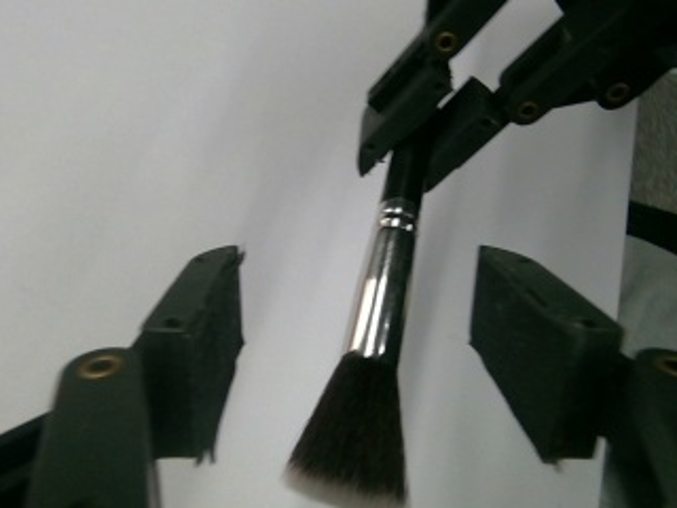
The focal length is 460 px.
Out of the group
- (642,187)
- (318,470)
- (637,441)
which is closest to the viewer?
(637,441)

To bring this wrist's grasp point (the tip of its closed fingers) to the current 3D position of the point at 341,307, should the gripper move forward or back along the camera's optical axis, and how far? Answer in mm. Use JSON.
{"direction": "forward", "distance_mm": 112}

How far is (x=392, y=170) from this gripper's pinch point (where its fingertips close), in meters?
0.044

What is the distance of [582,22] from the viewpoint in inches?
4.82

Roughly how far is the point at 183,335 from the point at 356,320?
0.050 metres

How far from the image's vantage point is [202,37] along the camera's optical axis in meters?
0.290

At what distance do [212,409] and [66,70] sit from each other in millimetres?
285

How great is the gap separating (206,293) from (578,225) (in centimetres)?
22.4

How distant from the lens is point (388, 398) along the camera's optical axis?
98 mm

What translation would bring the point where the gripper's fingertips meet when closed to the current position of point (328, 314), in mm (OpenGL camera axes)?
(-7, -22, -111)

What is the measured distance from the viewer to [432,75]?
5.01 inches

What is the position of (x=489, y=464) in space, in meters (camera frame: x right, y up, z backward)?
(0.065, -0.091, -0.202)

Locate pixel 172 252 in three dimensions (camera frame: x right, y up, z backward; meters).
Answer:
(-0.087, 0.001, -0.234)

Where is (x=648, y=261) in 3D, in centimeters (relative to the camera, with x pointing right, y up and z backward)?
(24.2, -0.6, -37.4)

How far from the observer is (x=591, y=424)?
76 millimetres

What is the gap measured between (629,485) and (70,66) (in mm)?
335

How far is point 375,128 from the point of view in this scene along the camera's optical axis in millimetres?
141

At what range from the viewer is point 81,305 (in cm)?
22.1

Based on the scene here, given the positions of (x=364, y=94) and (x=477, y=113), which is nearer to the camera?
(x=477, y=113)

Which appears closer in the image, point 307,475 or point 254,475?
point 307,475

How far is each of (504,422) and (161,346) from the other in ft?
0.598

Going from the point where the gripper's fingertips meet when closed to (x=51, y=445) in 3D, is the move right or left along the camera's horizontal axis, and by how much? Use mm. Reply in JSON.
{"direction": "left", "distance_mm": 36}

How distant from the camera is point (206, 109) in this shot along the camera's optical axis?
269 mm

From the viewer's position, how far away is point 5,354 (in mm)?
211

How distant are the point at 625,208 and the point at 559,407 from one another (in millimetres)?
218

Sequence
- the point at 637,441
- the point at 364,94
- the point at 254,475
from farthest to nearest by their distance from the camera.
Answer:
the point at 364,94 > the point at 254,475 > the point at 637,441

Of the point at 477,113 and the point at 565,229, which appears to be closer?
the point at 477,113
